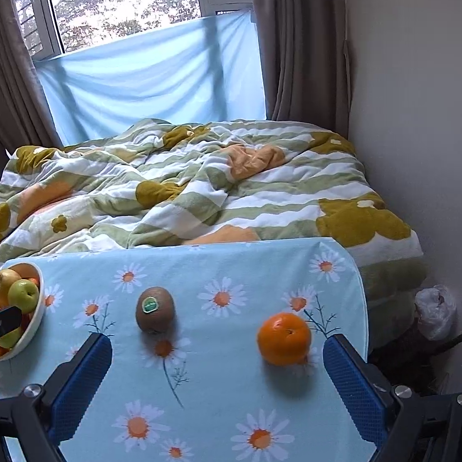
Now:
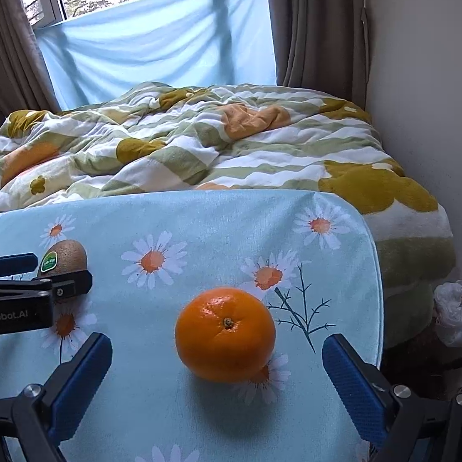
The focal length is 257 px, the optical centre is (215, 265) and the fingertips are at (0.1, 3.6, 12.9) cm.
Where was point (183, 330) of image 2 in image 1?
[264, 339]
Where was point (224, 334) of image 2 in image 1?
[289, 337]
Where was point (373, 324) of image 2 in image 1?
[362, 327]
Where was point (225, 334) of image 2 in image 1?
[290, 337]
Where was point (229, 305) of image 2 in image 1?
[287, 321]
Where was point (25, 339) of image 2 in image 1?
[125, 363]
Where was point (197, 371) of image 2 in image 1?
[273, 361]
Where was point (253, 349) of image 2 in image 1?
[304, 343]
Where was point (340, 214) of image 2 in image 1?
[338, 258]
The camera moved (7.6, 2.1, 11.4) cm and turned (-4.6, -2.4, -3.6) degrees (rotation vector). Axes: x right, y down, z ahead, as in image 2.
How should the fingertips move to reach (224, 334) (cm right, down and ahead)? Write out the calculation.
Same point in image 1: (289, 337)
Lens distortion: too large to triangulate
Depth by eye ≈ 12.9 cm
Right of the camera = (x − centre x) × depth ÷ focal length = (224 − 215) × 12.9 ÷ 257 = 0.5 cm
Down from the camera = (y − centre y) × depth ÷ focal length = (334 − 265) × 12.9 ÷ 257 = 3.5 cm
Offset = (right, down, depth) − fingertips = (0.5, 3.5, 12.9) − (0.1, 3.6, 12.9) = (0.4, -0.1, 0.0) cm
Between the fingers? yes
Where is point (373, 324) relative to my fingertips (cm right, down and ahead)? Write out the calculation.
Same point in image 1: (362, 327)
Lens distortion: too large to triangulate
Depth by eye ≈ 13.5 cm
Right of the camera ≈ 9.9 cm
Down from the camera ≈ 3.7 cm
Offset = (right, down, depth) − fingertips = (9.9, 3.7, 13.5) − (0.1, 3.6, 12.9) = (9.8, 0.1, 0.6) cm
Between the fingers? no
